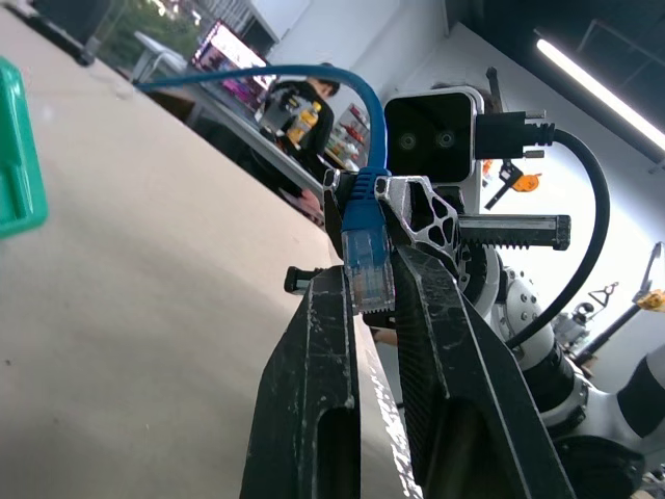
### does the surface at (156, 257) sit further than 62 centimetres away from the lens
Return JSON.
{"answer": false}

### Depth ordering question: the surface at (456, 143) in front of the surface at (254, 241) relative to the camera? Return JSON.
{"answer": true}

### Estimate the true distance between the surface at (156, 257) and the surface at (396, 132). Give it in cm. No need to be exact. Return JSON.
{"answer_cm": 18}

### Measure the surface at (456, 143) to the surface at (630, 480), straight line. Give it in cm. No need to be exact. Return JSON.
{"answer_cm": 28}

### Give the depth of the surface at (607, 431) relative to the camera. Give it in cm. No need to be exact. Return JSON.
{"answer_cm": 29}

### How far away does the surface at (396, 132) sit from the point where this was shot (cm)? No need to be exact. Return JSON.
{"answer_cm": 17}

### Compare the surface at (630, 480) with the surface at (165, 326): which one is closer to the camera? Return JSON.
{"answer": "surface at (165, 326)"}

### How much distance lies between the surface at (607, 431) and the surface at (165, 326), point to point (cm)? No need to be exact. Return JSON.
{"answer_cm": 31}

